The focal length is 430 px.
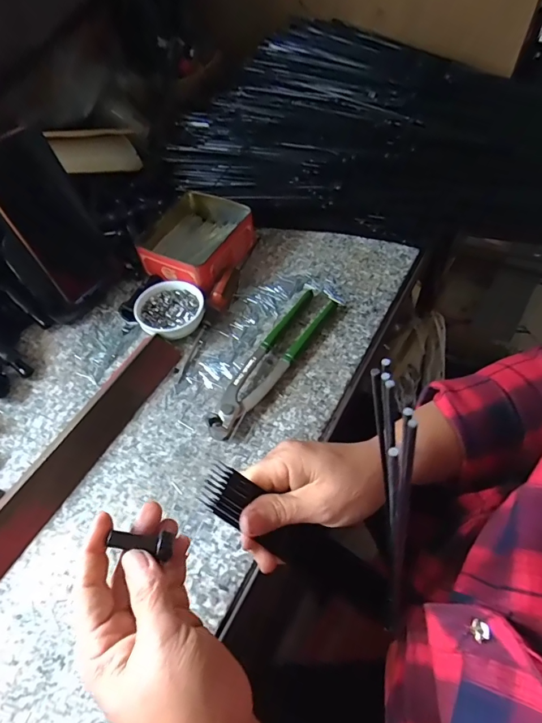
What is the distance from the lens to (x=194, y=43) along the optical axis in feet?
2.510

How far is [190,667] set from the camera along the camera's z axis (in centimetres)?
20.1

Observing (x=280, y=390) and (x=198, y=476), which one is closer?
(x=198, y=476)

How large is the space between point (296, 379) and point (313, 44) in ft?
1.736

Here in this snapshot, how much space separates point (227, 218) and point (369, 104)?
0.779 ft

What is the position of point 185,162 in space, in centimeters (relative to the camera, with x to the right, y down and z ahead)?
(-12.1, -28.4, 60.6)

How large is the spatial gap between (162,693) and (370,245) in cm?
49.8

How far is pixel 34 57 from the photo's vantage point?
22.36 inches

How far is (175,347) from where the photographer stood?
0.458m

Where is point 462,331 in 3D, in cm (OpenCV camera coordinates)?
(59.1, -9.2, 131.4)

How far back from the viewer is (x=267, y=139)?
1.883 ft

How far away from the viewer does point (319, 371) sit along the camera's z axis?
432 millimetres

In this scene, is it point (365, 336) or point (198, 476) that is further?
point (365, 336)

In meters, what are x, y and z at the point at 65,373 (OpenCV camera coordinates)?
(-0.215, 0.013, 0.447)

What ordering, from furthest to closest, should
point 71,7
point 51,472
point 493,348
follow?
point 493,348
point 71,7
point 51,472

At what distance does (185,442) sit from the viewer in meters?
0.392

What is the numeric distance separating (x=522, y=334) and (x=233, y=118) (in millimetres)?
1294

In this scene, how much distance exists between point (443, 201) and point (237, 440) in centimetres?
37.0

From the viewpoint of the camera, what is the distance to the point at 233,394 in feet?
1.322

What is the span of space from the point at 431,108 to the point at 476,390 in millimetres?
400

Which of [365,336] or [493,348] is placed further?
[493,348]

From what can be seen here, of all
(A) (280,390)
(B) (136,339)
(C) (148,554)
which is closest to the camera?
(C) (148,554)

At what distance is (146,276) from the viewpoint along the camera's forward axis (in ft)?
1.722
